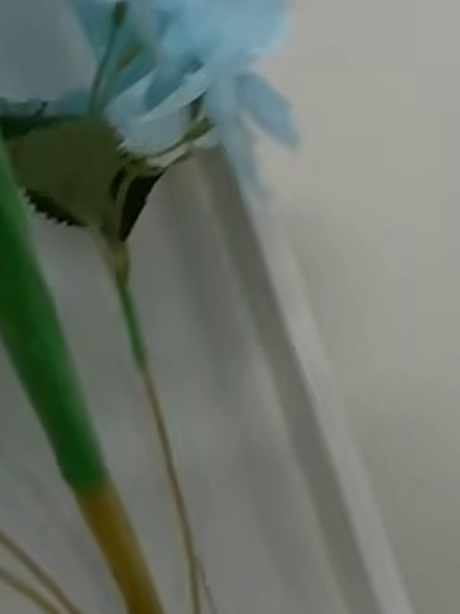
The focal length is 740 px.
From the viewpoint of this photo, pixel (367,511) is 278mm away.
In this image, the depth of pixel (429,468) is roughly 326mm.
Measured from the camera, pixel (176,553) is 288mm away.
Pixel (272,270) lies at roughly 301mm from the camera.
